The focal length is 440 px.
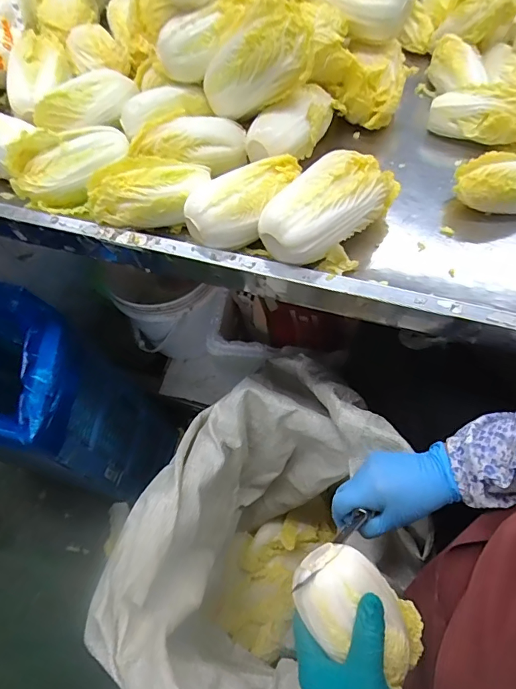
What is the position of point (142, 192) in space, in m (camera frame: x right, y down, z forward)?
(-0.126, -0.165, 0.507)

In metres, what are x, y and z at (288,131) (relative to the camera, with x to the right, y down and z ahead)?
(0.035, -0.238, 0.520)

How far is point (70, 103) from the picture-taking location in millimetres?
573

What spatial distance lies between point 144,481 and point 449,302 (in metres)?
0.893

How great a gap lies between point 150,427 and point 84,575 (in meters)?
0.451

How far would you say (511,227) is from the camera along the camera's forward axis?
51.0cm

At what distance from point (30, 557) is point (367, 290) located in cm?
116.9

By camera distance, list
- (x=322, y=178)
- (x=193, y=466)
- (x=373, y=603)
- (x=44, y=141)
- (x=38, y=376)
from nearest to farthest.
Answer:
(x=373, y=603) < (x=322, y=178) < (x=44, y=141) < (x=193, y=466) < (x=38, y=376)

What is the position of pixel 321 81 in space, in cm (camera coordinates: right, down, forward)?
(7.8, -31.7, 56.4)

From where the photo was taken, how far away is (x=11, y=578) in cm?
112.0

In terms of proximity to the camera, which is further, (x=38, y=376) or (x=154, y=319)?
(x=154, y=319)

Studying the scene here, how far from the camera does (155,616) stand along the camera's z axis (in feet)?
1.730

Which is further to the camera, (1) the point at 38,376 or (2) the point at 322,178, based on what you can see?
(1) the point at 38,376

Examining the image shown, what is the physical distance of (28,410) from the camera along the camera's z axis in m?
0.682

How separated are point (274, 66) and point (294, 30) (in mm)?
35

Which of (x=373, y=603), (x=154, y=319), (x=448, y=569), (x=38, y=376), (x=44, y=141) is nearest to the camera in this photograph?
(x=373, y=603)

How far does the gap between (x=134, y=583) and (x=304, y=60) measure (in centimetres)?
62.4

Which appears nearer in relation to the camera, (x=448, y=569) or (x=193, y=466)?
(x=448, y=569)

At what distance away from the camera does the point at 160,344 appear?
1135 millimetres

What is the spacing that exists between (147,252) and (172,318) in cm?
44.5

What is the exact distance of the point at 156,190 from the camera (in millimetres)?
505

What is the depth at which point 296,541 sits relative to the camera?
2.753ft

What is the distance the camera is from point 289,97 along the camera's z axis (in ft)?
1.688
